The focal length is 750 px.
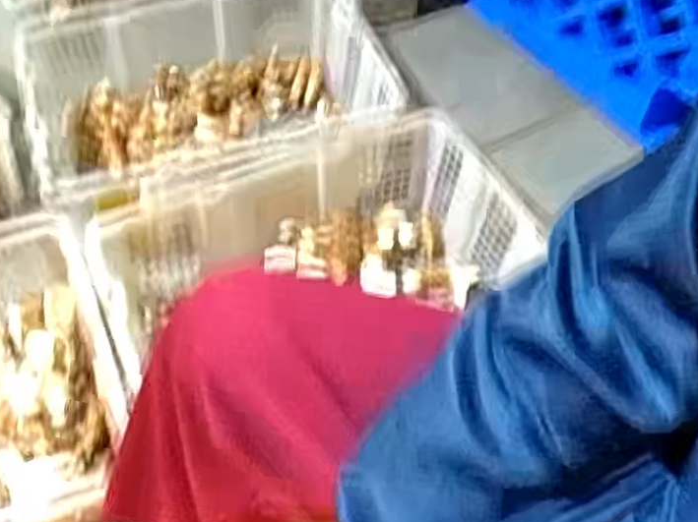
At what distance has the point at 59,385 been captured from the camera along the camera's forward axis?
0.824 meters

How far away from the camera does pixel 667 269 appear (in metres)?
0.318

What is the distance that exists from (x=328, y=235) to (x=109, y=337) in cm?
31.9

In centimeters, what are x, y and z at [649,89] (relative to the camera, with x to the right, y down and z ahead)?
(41.6, -23.7, 108.0)

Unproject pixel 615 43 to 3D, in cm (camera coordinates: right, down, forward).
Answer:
(39.4, -32.1, 115.1)

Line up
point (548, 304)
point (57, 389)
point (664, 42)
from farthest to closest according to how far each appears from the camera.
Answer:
point (664, 42) → point (57, 389) → point (548, 304)

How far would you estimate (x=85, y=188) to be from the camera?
35.29 inches

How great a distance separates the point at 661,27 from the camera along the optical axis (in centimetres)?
108.4

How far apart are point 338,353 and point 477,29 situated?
102.5 centimetres

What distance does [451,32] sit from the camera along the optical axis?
1.324m

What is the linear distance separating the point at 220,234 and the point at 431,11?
0.618m

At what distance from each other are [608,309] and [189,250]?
67.2 cm

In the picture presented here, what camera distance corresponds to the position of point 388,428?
41.4 cm

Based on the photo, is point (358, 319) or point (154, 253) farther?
point (154, 253)

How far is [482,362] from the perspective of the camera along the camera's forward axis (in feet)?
1.226

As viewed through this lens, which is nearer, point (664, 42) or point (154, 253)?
point (154, 253)

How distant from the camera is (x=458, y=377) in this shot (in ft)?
1.247

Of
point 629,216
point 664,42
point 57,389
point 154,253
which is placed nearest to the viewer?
point 629,216

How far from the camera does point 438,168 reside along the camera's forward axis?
3.189 ft

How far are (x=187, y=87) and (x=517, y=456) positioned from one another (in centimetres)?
91.2

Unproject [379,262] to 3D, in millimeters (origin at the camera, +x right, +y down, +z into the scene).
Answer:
(39, 3, 963)

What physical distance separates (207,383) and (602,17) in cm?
93.3

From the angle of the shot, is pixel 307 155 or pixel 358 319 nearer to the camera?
pixel 358 319
